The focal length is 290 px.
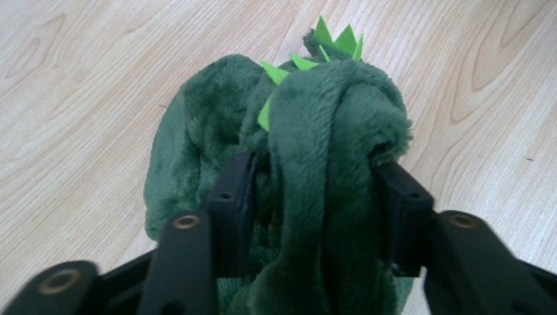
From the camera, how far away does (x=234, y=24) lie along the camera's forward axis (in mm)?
203

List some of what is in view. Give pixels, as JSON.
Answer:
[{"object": "plush", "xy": [329, 131]}]

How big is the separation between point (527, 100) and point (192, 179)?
216 mm

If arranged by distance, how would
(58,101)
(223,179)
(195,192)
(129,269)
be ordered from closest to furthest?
(129,269) → (223,179) → (195,192) → (58,101)

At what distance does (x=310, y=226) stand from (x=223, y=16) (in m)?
0.179

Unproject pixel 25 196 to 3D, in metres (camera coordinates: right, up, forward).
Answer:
(-0.166, -0.025, 0.185)

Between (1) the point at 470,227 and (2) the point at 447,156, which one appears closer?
(1) the point at 470,227

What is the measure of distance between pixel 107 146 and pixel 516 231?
0.867 ft

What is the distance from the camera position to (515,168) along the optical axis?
177 mm

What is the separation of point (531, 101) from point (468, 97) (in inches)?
1.58

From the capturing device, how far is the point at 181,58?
0.199 m

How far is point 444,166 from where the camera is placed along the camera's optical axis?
0.588 feet

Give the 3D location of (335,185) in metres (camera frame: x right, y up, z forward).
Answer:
(0.017, -0.008, 0.085)

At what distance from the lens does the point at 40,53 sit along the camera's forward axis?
0.204 meters

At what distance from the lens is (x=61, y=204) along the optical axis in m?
0.183

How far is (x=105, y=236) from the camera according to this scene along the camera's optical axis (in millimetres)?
178

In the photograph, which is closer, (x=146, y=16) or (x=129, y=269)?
(x=129, y=269)

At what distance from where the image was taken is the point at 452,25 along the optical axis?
19.7 centimetres
